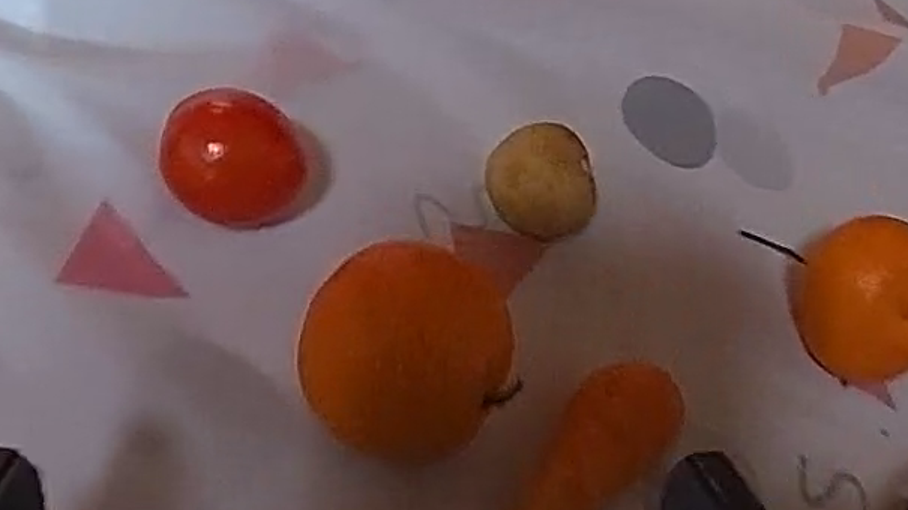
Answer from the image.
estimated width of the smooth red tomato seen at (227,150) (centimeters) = 3
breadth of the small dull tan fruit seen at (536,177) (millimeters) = 24
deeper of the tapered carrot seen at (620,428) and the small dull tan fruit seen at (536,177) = small dull tan fruit
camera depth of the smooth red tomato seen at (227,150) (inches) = 7
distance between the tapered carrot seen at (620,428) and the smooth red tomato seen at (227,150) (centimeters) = 9
